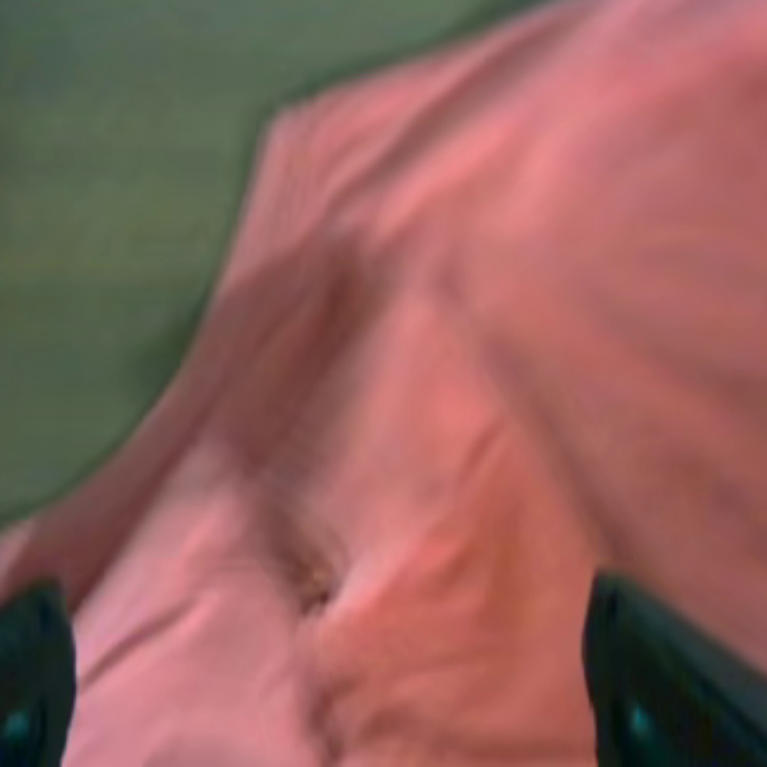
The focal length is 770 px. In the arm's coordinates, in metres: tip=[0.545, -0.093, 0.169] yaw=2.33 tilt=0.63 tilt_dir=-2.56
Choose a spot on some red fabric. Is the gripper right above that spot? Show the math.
Red fabric: pixel (647, 328)
Going straight down, the gripper lands at: (263, 518)
Offset right in the picture: about 0.142 m
Offset up in the picture: about 0.070 m
Picture right, in the arm's axes = (cos(yaw), sin(yaw)) = (cos(2.33), sin(2.33)) = (-0.688, 0.725)
Picture up, in the arm's axes = (-sin(yaw), cos(yaw)) = (-0.725, -0.688)
Move = offset right * picture right + offset up * picture up = 0.142 * (-0.688, 0.725) + 0.070 * (-0.725, -0.688) = (-0.148, 0.055) m
Goal = tip + move = (0.545, -0.093) + (-0.148, 0.055) = (0.397, -0.038) m
Length of the move = sqrt((-0.148)^2 + 0.055^2) = 0.158 m
Lined up (within 0.02 m)? 0.158 >= 0.02, so no
